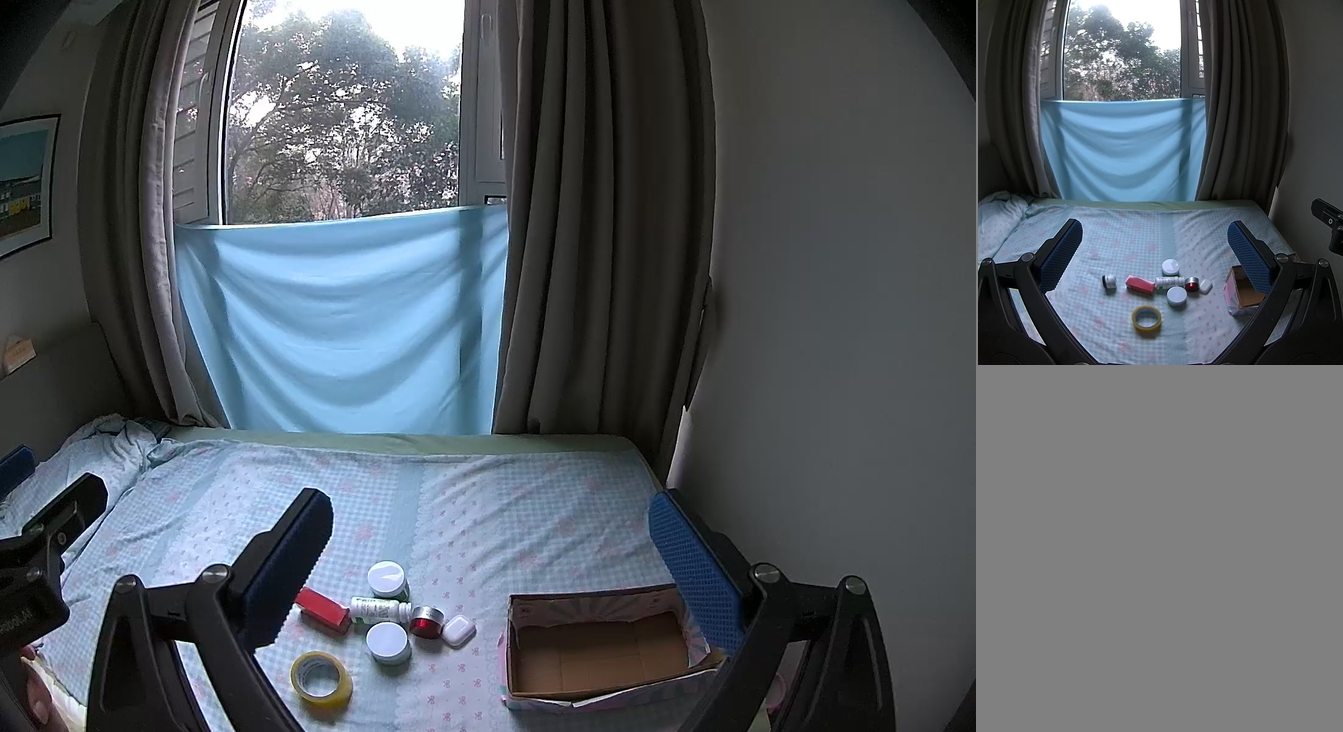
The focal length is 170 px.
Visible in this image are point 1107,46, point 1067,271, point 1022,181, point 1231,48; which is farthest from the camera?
point 1022,181

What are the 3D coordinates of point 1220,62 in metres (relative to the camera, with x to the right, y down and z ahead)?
(0.333, -0.642, 0.720)

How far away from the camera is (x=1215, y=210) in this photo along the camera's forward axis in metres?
0.96

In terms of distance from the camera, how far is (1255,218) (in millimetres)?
877

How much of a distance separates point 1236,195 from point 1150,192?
0.62 m

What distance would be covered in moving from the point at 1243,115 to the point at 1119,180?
0.93 metres

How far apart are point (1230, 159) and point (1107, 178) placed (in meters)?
0.85

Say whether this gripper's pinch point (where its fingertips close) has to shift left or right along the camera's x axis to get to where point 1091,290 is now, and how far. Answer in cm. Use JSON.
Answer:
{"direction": "left", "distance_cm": 24.8}

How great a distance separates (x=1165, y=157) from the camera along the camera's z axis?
1168mm

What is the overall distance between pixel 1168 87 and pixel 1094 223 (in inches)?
36.96

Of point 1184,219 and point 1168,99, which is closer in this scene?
point 1184,219

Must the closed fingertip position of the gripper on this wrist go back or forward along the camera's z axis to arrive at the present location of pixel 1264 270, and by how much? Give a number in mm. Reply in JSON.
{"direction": "back", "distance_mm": 66}

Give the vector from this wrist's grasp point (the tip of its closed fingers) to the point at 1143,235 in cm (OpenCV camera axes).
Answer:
(-7.4, 22.5, 67.1)

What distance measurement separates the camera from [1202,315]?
1.443 feet

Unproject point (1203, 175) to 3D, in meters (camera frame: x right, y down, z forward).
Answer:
(0.265, -0.043, 1.037)

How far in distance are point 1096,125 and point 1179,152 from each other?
59.0cm

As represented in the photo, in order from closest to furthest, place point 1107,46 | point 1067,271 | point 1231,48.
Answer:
point 1067,271
point 1231,48
point 1107,46

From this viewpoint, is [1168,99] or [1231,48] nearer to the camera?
[1231,48]

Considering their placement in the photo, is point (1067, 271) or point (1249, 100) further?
point (1249, 100)

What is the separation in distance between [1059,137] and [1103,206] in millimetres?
605

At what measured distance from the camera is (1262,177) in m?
1.00

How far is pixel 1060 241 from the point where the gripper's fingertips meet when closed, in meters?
0.07

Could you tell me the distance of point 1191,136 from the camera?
1112mm

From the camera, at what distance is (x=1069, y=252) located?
0.294 feet

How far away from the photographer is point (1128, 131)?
1.07 meters

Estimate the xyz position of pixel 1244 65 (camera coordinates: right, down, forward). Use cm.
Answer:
(47.4, -63.6, 70.3)

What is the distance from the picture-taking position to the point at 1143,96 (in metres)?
1.01
